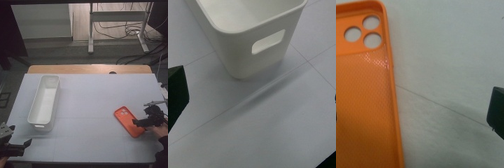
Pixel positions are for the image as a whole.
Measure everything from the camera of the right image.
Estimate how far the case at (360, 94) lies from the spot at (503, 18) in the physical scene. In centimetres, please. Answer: The spot at (503, 18) and the case at (360, 94) are 14.2 centimetres apart.
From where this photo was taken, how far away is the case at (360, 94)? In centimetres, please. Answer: The depth of the case at (360, 94) is 12.1 centimetres.
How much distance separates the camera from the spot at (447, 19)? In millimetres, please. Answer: The spot at (447, 19) sits 146 millimetres from the camera.
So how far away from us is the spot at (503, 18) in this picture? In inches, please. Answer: The camera is separated from the spot at (503, 18) by 5.9 inches.
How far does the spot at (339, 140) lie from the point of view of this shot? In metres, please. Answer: From the lens, the spot at (339, 140) is about 0.110 metres away.
